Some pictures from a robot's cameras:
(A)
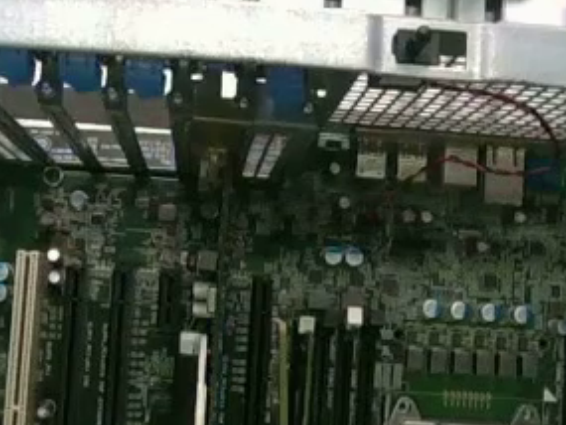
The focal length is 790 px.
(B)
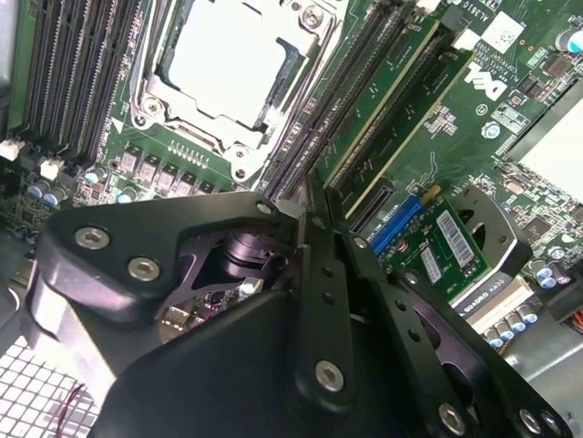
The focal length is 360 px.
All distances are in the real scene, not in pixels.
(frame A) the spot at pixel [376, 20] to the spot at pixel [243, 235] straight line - 15.9 centimeters
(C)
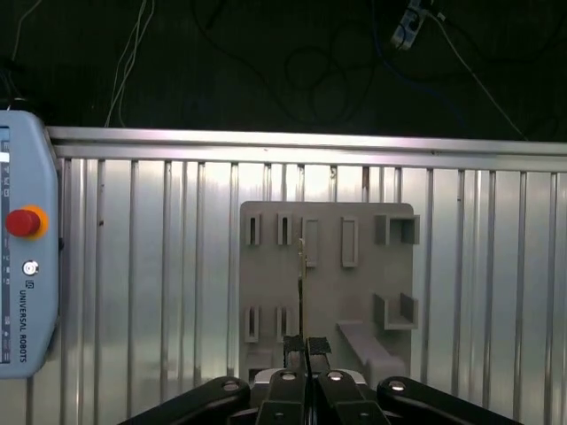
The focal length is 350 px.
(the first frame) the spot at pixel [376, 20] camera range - 21.3 centimeters
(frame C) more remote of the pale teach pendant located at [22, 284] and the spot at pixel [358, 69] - the spot at pixel [358, 69]
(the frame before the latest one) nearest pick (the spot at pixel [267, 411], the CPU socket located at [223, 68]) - the spot at pixel [267, 411]
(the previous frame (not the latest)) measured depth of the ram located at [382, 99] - 14.6 centimeters
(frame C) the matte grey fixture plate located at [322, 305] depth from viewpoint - 41.8 centimeters
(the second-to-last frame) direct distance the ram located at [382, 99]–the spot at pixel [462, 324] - 8.9 centimeters
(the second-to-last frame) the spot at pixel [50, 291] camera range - 6.8 centimeters
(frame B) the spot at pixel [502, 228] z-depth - 13.2 centimeters
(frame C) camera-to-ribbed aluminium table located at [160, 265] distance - 41.9 centimeters
